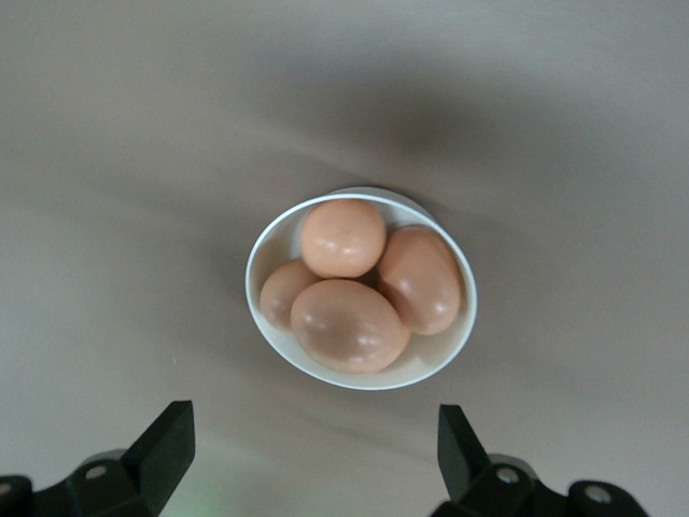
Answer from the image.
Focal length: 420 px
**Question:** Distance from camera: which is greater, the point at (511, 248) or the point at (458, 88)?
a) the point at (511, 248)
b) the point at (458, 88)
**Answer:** a)

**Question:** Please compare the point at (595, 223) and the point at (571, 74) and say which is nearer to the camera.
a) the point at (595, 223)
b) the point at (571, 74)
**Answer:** b)

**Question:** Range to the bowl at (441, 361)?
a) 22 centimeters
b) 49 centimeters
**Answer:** a)

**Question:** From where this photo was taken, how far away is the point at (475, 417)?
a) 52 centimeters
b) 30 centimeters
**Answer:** b)

